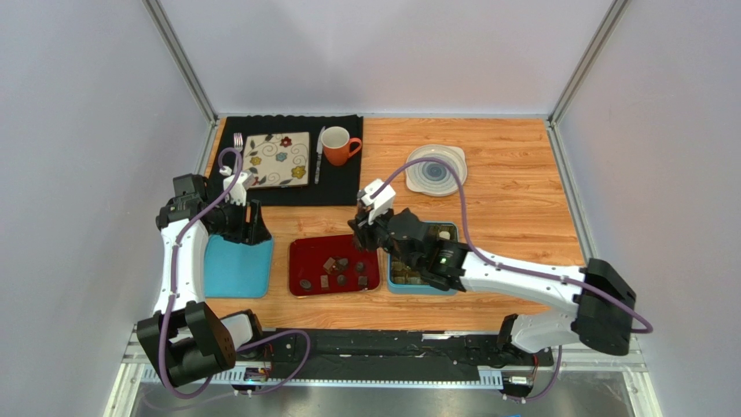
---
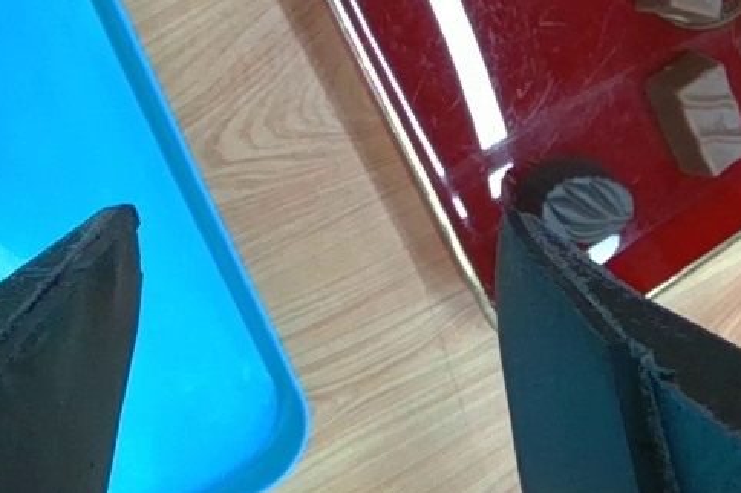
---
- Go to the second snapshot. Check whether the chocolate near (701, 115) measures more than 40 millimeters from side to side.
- Nope.
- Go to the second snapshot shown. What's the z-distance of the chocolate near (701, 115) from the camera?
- 302 millimeters.
